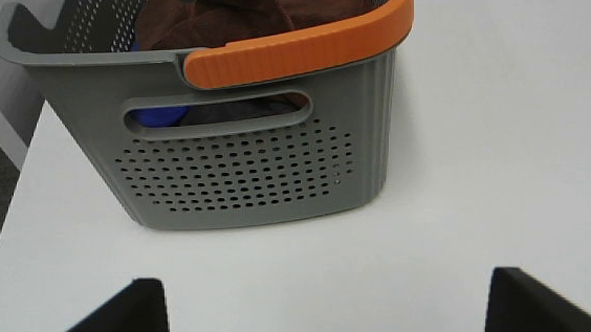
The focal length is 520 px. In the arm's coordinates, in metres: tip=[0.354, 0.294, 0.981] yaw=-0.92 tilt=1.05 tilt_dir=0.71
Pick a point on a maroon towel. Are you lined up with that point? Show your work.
Maroon towel: pixel (263, 3)
Spot straight below the gripper: below the image
Offset right in the image: about -0.068 m
Offset up in the image: about 0.390 m
Image right, in the arm's axes = (cos(yaw), sin(yaw)) = (cos(-0.92), sin(-0.92)) = (0.606, -0.796)
Image up, in the arm's axes = (-sin(yaw), cos(yaw)) = (0.796, 0.606)
Move = offset right * image right + offset up * image up = -0.068 * (0.606, -0.796) + 0.390 * (0.796, 0.606) = (0.269, 0.290) m
New position = tip + move = (0.354, 0.294) + (0.269, 0.290) = (0.623, 0.584) m
Distance to move = sqrt(0.269^2 + 0.290^2) = 0.396 m
Lined up (within 0.02 m)? 0.396 >= 0.02, so no
